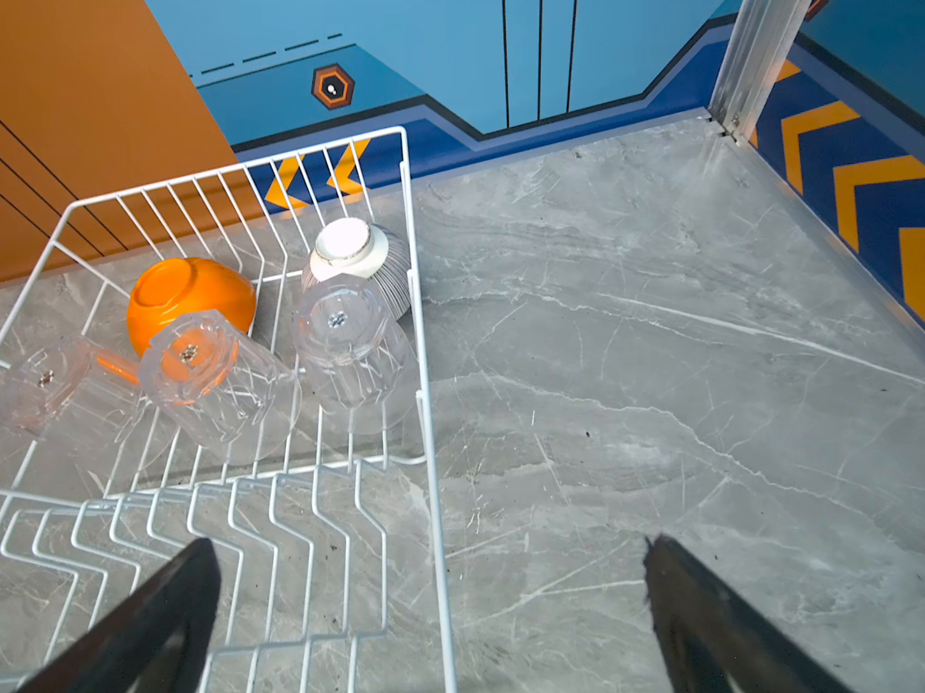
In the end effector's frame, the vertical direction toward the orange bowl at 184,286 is down.
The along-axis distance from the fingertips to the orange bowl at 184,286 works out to 281 millimeters.
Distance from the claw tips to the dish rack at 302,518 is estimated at 269 millimeters.
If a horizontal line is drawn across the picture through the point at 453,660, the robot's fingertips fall above it.
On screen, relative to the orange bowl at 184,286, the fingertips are lower.
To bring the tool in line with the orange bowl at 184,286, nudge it left.
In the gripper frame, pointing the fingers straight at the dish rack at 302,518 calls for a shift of 95 millimeters left and 189 millimeters down.
